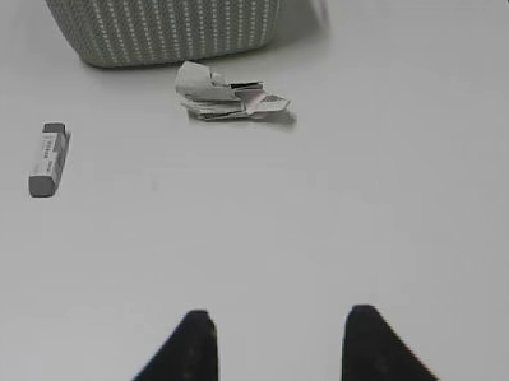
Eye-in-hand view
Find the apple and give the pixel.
no apple in view
how far is the waste paper away from the gripper tips
I need it in inches.
15.1
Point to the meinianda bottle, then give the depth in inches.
not in this picture
At which pixel can you see the basket, and how far away, in inches?
(x=161, y=4), 18.8 inches
